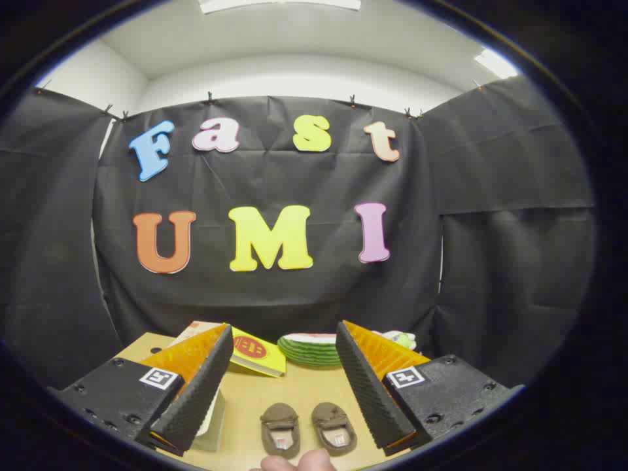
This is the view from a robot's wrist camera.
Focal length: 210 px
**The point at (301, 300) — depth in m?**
0.902 metres

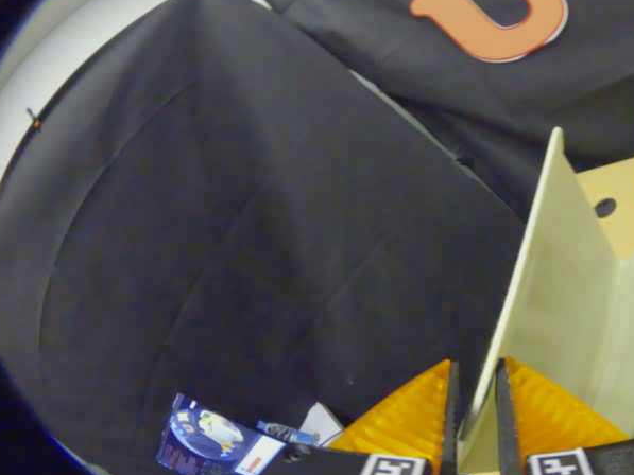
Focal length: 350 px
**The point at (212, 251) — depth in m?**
0.890 metres

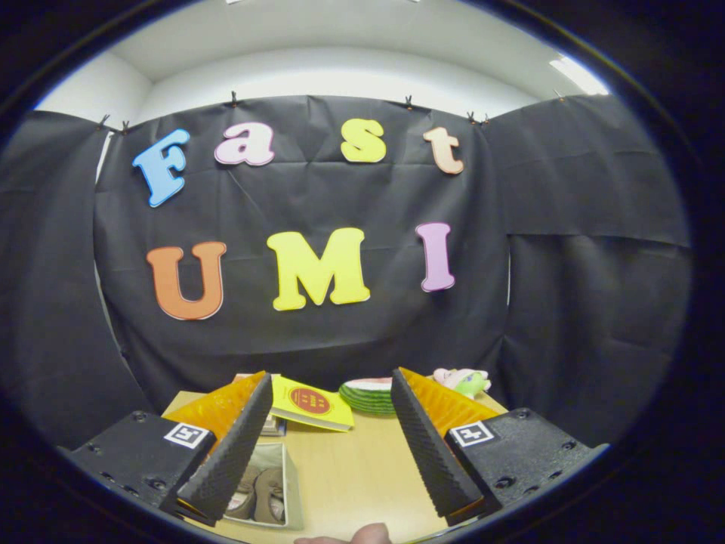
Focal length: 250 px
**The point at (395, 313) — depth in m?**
0.953 metres

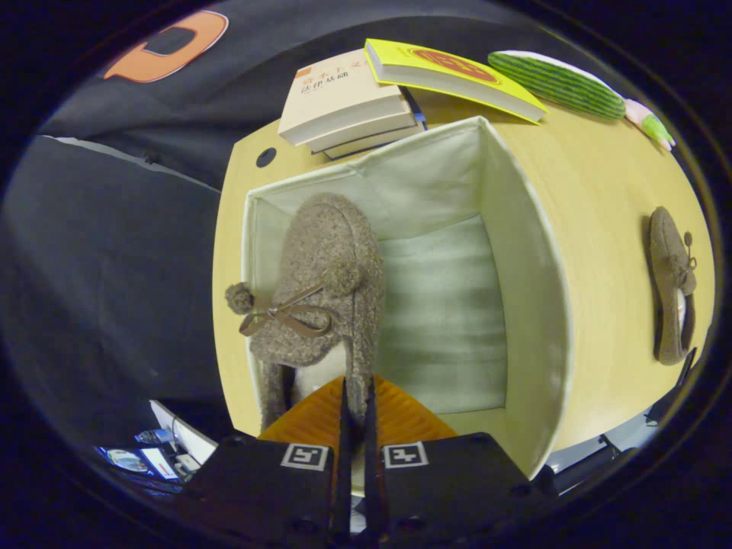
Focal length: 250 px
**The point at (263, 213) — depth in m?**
0.187 metres

